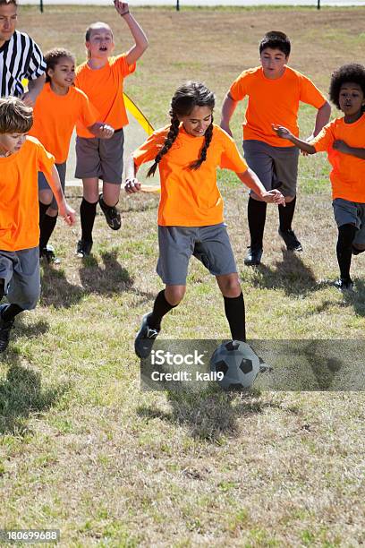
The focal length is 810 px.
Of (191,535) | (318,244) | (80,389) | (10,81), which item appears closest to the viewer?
(191,535)

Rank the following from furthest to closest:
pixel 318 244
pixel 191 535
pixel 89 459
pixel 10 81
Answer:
1. pixel 318 244
2. pixel 10 81
3. pixel 89 459
4. pixel 191 535

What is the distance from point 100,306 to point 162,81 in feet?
52.4

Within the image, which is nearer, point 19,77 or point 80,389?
point 80,389

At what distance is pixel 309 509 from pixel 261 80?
4653 mm

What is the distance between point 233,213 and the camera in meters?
9.02

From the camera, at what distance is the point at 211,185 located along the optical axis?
16.4 ft

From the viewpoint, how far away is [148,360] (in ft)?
17.3

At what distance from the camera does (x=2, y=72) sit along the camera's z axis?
6.38 metres

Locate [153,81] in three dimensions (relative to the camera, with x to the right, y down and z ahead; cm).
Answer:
(-77, -513, 2145)

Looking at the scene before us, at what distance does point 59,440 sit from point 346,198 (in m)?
3.43

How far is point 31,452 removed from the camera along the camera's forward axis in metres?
4.14

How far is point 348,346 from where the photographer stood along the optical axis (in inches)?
216

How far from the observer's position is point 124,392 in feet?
15.8

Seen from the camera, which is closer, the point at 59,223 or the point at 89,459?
the point at 89,459

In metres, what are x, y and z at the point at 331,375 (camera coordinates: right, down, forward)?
(0.93, 0.64, 5.05)

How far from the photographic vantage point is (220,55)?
27.3 m

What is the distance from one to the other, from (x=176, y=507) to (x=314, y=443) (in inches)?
36.3

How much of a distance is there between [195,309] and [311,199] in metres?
3.91

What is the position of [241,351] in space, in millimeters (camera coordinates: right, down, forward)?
(354, 467, 4867)

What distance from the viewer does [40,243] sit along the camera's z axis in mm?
7238

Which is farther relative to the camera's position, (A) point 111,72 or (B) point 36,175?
(A) point 111,72

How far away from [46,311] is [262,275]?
197 centimetres
